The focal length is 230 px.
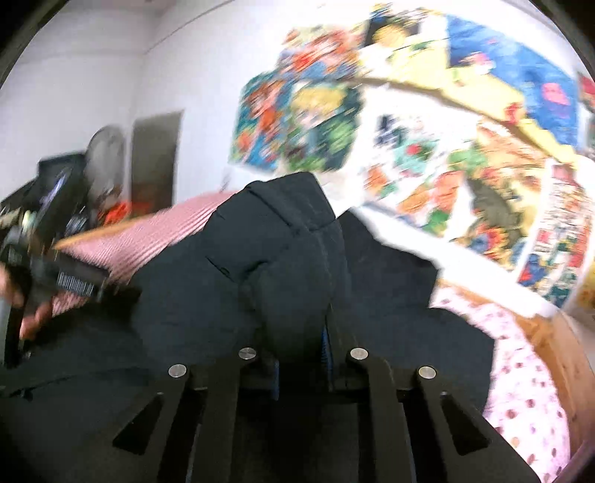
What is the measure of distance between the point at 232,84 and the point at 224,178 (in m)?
0.428

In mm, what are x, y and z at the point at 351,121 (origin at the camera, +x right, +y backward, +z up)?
(152, -580, 375)

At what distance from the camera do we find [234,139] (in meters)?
0.840

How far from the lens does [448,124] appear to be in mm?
437

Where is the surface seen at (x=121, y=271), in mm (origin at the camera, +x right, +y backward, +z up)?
(-270, -275, -30)

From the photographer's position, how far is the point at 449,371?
231mm

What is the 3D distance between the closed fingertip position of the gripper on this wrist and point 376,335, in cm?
20.0

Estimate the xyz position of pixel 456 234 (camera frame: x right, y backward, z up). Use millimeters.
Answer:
(424, -519, 46)

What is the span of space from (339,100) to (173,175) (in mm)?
1078

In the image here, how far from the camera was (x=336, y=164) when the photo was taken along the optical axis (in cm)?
65.0

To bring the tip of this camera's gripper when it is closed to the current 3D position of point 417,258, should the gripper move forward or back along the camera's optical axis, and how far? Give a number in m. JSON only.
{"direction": "forward", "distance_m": 0.266}

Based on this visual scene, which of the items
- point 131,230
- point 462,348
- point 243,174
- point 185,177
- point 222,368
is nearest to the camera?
point 222,368

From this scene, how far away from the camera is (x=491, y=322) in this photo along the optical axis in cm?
35.6

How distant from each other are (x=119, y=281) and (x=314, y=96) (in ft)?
2.307

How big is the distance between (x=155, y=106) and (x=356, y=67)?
56.12 inches

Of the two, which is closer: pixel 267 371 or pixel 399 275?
pixel 267 371

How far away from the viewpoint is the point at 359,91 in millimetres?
532

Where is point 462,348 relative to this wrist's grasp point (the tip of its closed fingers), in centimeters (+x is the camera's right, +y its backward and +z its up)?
(25.0, -13.7, -11.3)

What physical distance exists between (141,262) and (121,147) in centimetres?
206.8

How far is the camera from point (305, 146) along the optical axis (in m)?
0.684

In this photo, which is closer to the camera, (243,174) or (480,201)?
(480,201)

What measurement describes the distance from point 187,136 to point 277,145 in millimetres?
645

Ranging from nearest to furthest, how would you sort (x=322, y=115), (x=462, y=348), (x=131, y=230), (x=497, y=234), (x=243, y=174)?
(x=462, y=348)
(x=131, y=230)
(x=497, y=234)
(x=322, y=115)
(x=243, y=174)

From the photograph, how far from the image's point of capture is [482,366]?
0.239 metres

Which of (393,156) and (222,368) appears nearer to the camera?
(222,368)

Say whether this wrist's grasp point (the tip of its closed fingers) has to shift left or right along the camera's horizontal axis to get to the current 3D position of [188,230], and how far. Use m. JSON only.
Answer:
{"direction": "left", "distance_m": 0.208}

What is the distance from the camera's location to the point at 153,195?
1445 mm
